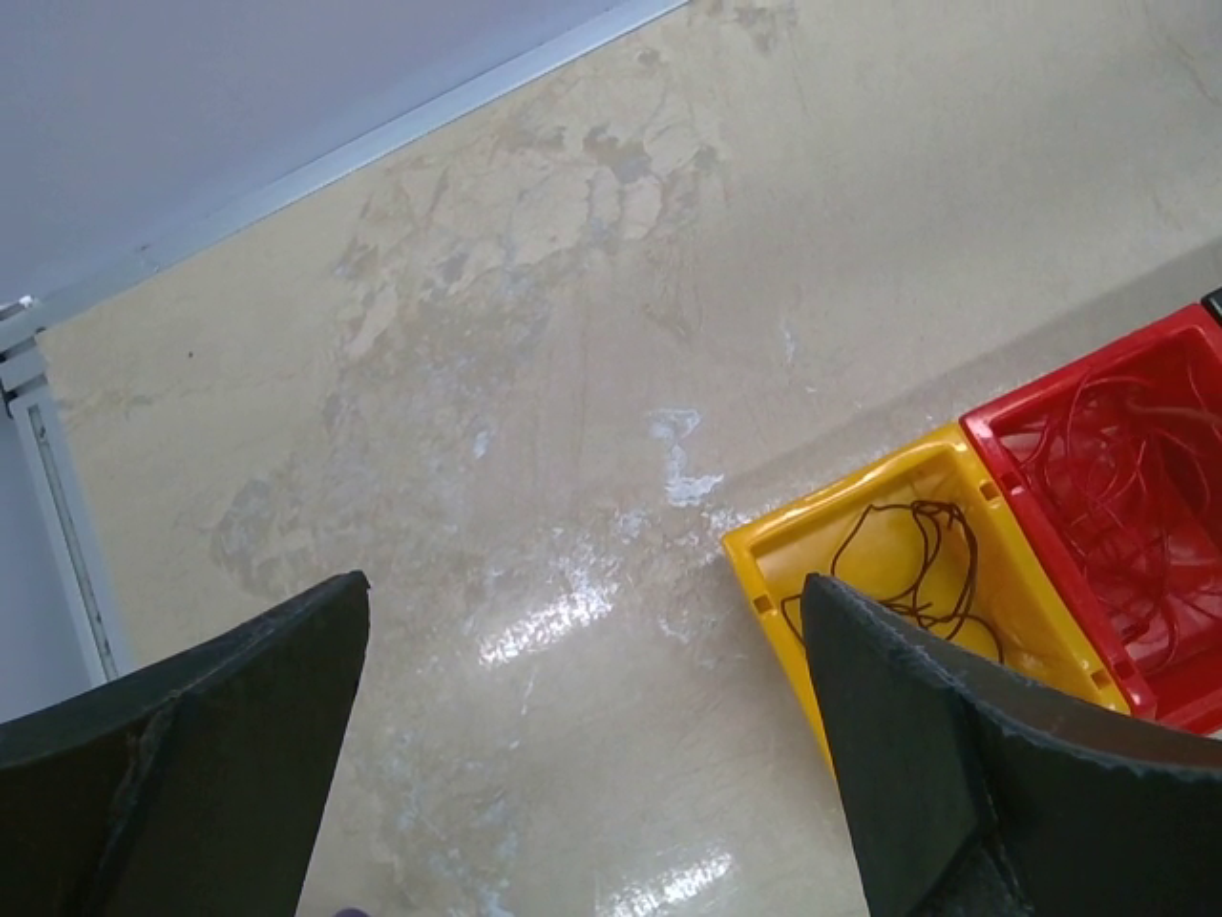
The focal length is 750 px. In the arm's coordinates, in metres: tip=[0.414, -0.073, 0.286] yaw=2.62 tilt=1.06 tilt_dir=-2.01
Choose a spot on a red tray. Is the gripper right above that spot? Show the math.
Red tray: at (1169, 362)
Going straight down, the gripper lands at: (674, 613)
Gap right in the image: about 0.235 m
Gap up in the image: about 0.112 m
Image right, in the arm's axes = (cos(yaw), sin(yaw)) = (cos(2.62), sin(2.62)) = (-0.867, 0.498)
Image up, in the arm's axes = (-sin(yaw), cos(yaw)) = (-0.498, -0.867)
Move = gap right * image right + gap up * image up = 0.235 * (-0.867, 0.498) + 0.112 * (-0.498, -0.867) = (-0.260, 0.020) m
Goal = tip + move = (0.414, -0.073) + (-0.260, 0.020) = (0.154, -0.053) m
Length of the move = sqrt((-0.260)^2 + 0.020^2) = 0.261 m
Lined up (within 0.02 m)? 0.261 >= 0.02, so no
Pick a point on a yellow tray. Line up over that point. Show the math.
Yellow tray: at (875, 568)
Going straight down, the gripper lands at: (674, 613)
Gap right in the image: about 0.108 m
Gap up in the image: about 0.023 m
Image right, in the arm's axes = (cos(yaw), sin(yaw)) = (cos(2.62), sin(2.62)) = (-0.867, 0.498)
Image up, in the arm's axes = (-sin(yaw), cos(yaw)) = (-0.498, -0.867)
Move = gap right * image right + gap up * image up = 0.108 * (-0.867, 0.498) + 0.023 * (-0.498, -0.867) = (-0.105, 0.034) m
Goal = tip + move = (0.414, -0.073) + (-0.105, 0.034) = (0.309, -0.039) m
Length of the move = sqrt((-0.105)^2 + 0.034^2) = 0.110 m
Lined up already (within 0.02 m)? 0.110 >= 0.02, so no
